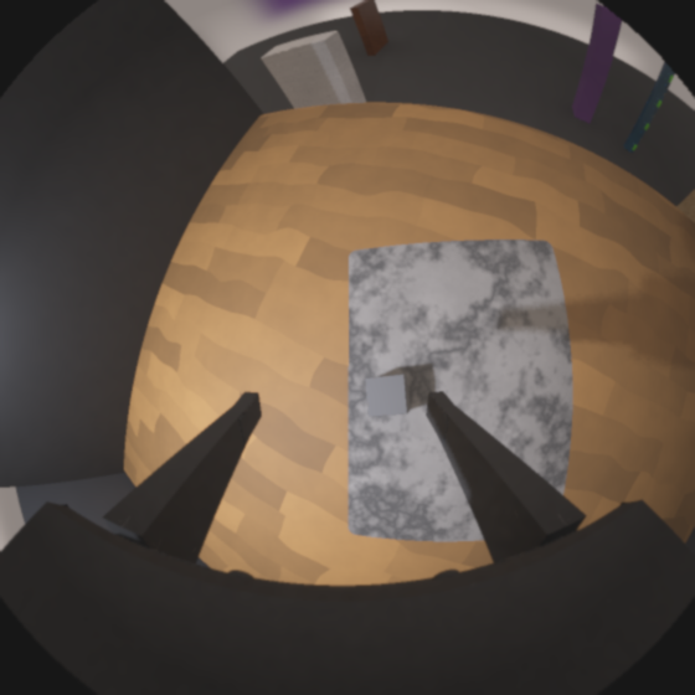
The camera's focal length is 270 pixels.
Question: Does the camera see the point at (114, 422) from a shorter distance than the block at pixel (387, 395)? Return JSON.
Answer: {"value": false}

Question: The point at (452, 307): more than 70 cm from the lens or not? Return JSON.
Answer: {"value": false}

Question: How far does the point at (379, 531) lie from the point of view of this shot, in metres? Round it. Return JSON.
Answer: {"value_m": 0.29}

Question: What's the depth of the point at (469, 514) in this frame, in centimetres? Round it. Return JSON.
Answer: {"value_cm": 26}

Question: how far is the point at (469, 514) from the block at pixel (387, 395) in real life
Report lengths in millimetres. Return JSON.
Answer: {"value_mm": 189}

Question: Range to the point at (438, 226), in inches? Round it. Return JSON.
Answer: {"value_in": 12}

